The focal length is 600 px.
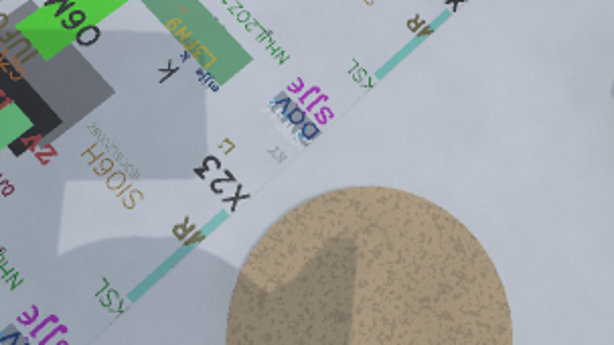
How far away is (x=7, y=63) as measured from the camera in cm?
20.0

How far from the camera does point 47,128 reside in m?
0.20

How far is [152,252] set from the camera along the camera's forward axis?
7.73 inches

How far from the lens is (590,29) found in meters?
0.23

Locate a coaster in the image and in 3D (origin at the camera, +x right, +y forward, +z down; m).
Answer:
(373, 337), at (0.022, 0.197, 0.052)

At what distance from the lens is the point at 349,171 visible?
0.687 feet

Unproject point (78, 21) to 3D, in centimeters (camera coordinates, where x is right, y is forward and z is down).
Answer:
(-7.8, 20.5, -5.2)

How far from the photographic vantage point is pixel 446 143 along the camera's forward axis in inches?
8.49

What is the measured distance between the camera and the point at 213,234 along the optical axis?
7.88 inches

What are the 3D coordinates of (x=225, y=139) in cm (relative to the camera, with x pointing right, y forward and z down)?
(-2.7, 20.5, -1.2)

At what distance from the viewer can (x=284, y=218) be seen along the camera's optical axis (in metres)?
0.20
